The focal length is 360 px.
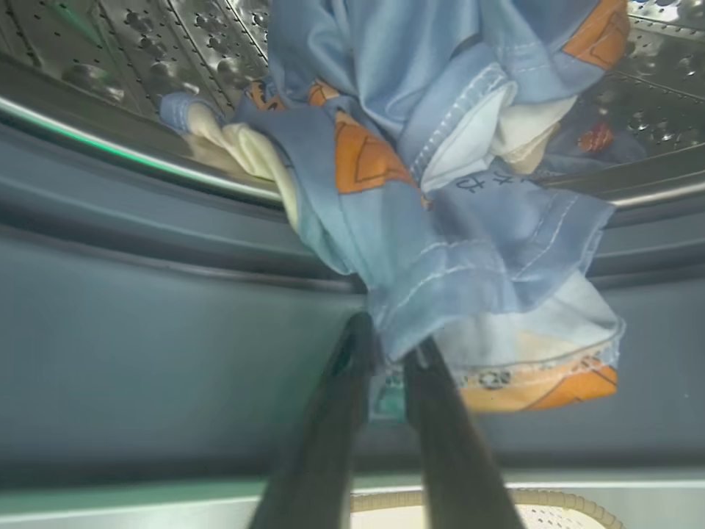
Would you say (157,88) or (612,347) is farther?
(157,88)

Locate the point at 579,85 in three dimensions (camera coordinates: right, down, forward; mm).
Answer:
(70, -56, 103)

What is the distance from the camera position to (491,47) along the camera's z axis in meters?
0.10

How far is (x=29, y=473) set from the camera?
0.237 feet

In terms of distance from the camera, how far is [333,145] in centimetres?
10.2

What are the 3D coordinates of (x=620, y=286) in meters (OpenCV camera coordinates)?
(0.081, 0.007, 0.101)

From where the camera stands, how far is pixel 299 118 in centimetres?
11.0

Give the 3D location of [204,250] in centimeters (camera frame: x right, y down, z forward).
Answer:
(-4.3, -0.4, 11.2)

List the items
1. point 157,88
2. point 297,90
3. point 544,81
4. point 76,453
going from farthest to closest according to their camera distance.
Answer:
point 157,88 > point 297,90 > point 544,81 > point 76,453

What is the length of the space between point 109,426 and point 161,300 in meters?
0.03

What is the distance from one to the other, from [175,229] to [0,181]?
40mm

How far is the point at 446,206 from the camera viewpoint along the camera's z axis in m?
0.10

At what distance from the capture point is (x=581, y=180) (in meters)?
0.12

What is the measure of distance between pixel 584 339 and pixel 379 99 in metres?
0.09

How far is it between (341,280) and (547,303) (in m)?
0.06

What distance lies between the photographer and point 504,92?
0.310 ft

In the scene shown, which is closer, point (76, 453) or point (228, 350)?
point (76, 453)

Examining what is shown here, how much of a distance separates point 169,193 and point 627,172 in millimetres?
152

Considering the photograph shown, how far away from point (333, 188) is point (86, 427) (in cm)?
7.5

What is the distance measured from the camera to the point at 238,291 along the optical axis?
10.9 centimetres

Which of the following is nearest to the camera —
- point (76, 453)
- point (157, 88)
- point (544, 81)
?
point (76, 453)

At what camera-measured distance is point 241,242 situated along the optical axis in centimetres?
11.4

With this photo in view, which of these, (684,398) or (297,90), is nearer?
(684,398)
